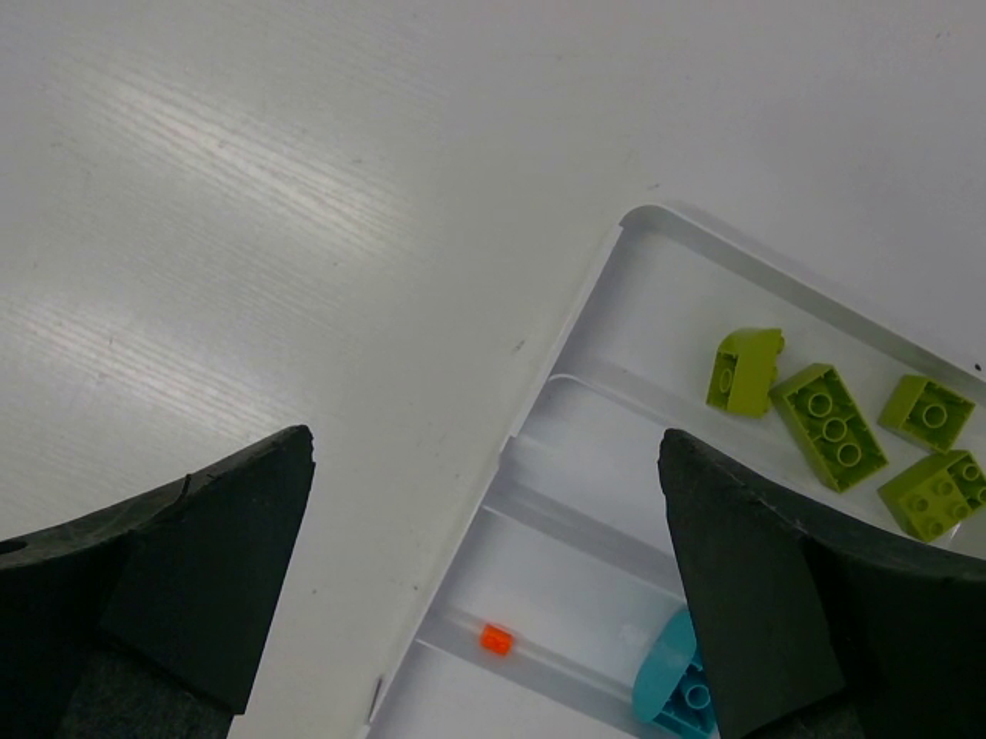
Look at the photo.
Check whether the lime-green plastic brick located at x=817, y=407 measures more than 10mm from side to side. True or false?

True.

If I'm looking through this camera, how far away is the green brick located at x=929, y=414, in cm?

Around 32.7cm.

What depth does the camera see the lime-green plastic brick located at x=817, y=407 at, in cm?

Around 32.6cm.

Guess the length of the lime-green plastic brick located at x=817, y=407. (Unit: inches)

Around 2.7in.

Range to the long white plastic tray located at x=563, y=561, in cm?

Around 34.4cm.

